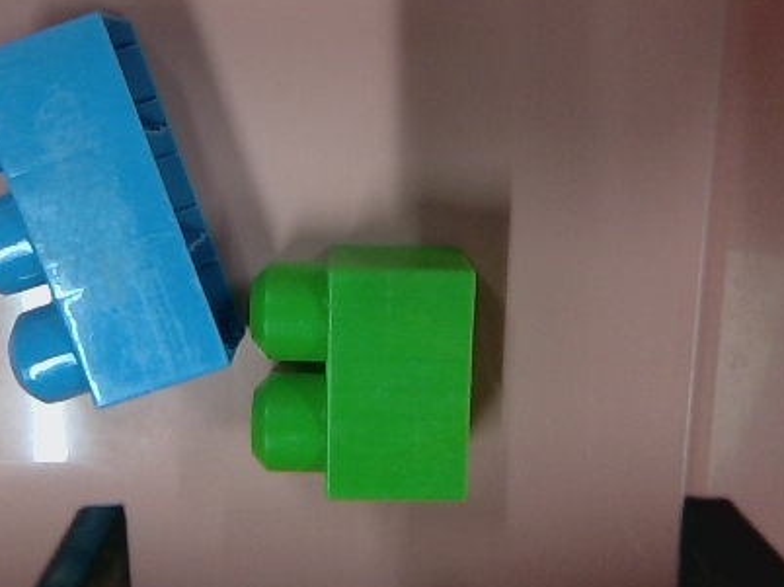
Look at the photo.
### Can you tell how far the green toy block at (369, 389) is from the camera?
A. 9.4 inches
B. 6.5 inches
A

